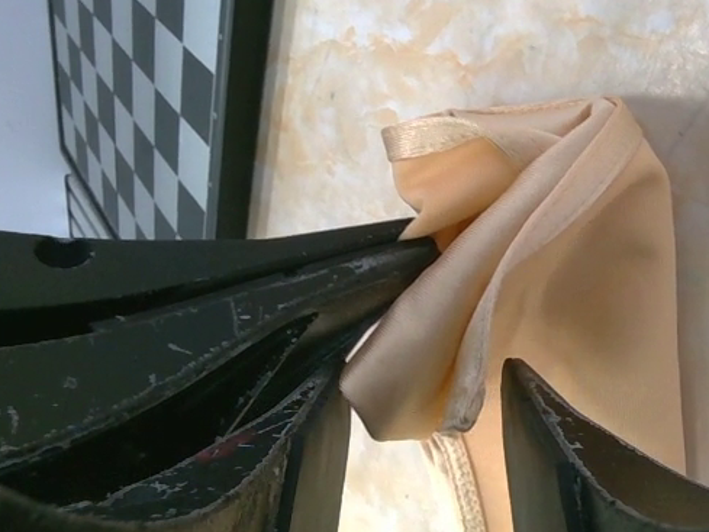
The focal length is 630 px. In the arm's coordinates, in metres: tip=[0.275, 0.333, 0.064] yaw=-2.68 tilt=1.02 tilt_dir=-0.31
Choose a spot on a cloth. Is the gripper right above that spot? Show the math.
Cloth: pixel (534, 180)
Going straight down, the gripper lands at: (426, 371)
Offset right in the picture ~ 0.020 m
Offset up in the picture ~ 0.046 m
Picture right, in the arm's axes = (cos(yaw), sin(yaw)) = (cos(-2.68), sin(-2.68)) = (-0.895, -0.445)
Picture up, in the arm's axes = (-sin(yaw), cos(yaw)) = (0.445, -0.895)
Move = offset right * picture right + offset up * picture up = 0.020 * (-0.895, -0.445) + 0.046 * (0.445, -0.895) = (0.003, -0.050) m
New position = tip + move = (0.275, 0.333) + (0.003, -0.050) = (0.278, 0.283) m
Distance to move = sqrt(0.003**2 + (-0.050)**2) = 0.050 m
Lined up (within 0.02 m)? 0.050 >= 0.02, so no
